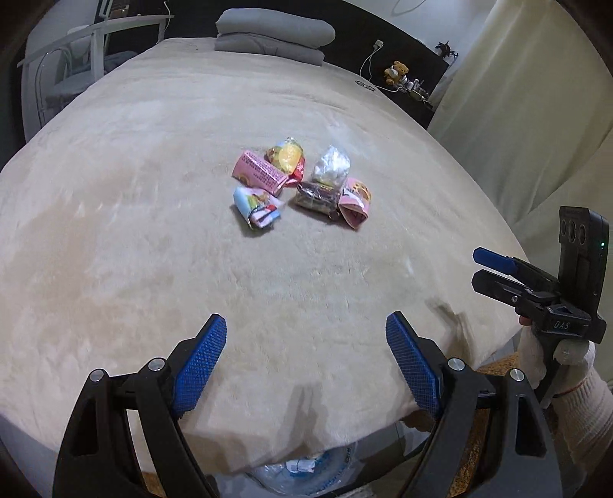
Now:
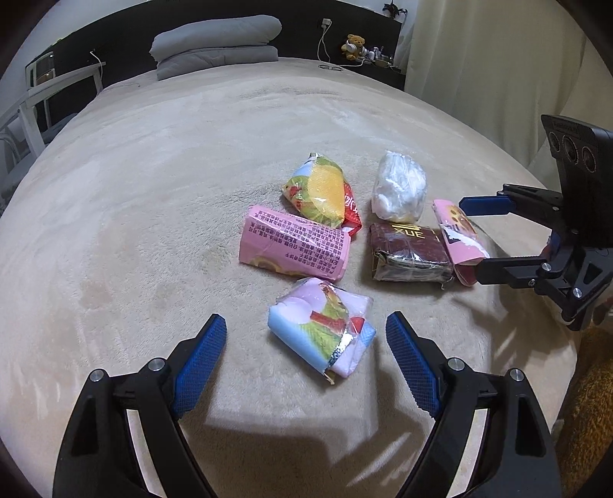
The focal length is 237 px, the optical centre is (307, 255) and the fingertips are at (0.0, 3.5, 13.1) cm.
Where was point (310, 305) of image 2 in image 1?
[254, 192]
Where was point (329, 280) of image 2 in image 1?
[269, 193]
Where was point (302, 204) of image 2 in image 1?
[273, 160]
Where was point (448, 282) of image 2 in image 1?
[333, 214]
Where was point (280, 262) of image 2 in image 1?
[250, 178]
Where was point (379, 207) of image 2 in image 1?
[313, 172]
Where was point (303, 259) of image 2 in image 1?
[260, 178]
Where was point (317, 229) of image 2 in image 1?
[272, 168]
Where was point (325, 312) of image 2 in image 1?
[259, 196]
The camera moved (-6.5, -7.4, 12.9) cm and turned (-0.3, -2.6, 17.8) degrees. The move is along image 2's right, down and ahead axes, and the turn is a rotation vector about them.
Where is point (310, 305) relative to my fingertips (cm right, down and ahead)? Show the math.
Match in image 1: (254, 192)
Lens distortion: small
Corrected for the turn = (254, 192) rotated by (0.3, 2.6, -17.8) degrees = (248, 209)
Shift in y = 209 − 305 = -96 px
Pixels from centre = 209 − 255 = -46 px
Depth = (focal length × move down − pixels from centre × move ahead) / shift = (237 × (-7.4) − (-46) × 12.9) / (-96) = (-1753.8 − (-593.4)) / (-96) = -1160.4 / (-96) = 12.1 cm
Right of the camera = (x − centre x) × depth / focal length = (310 − 307) × 12.1 / 237 = 0.2 cm
Down from the camera = (y − centre y) × depth / focal length = (305 − 255) × 12.1 / 237 = 2.6 cm
Offset = (right, down, depth) − fingertips = (0.2, 2.6, 12.1) − (0.0, 3.5, 13.1) = (0.2, -0.9, -1.0) cm
Would the fingertips close on that exact spot? maybe
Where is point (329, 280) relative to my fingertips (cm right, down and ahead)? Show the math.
Match in image 1: (269, 193)
Lens distortion: small
Corrected for the turn = (269, 193) rotated by (0.3, 2.6, -17.8) degrees = (263, 205)
Shift in y = 205 − 280 = -75 px
Pixels from centre = 205 − 255 = -50 px
Depth = (focal length × move down − pixels from centre × move ahead) / shift = (237 × (-7.4) − (-50) × 12.9) / (-75) = (-1753.8 − (-645)) / (-75) = -1108.8 / (-75) = 14.8 cm
Right of the camera = (x − centre x) × depth / focal length = (329 − 307) × 14.8 / 237 = 1.4 cm
Down from the camera = (y − centre y) × depth / focal length = (280 − 255) × 14.8 / 237 = 1.6 cm
Offset = (right, down, depth) − fingertips = (1.4, 1.6, 14.8) − (0.0, 3.5, 13.1) = (1.4, -1.9, 1.7) cm
Would the fingertips close on that exact spot? no
